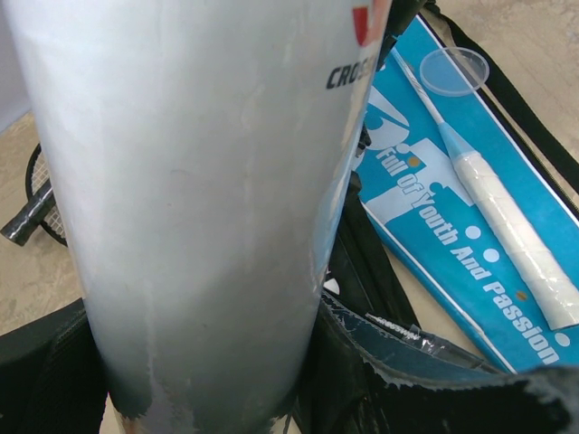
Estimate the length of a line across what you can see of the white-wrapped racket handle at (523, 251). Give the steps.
True size ≈ 16.1 cm
Endpoints: (455, 158), (576, 324)
Size in the image = √((576 − 455)² + (324 − 158)²) = 205 px
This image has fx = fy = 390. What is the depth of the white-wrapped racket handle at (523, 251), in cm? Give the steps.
Depth = focal length × true size / size in the image = 390 × 16.1 / 205 = 30.6 cm
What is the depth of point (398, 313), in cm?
32.9
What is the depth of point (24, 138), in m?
0.558
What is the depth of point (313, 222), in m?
0.070
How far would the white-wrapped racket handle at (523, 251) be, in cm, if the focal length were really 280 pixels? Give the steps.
Depth = focal length × true size / size in the image = 280 × 16.1 / 205 = 22.0 cm
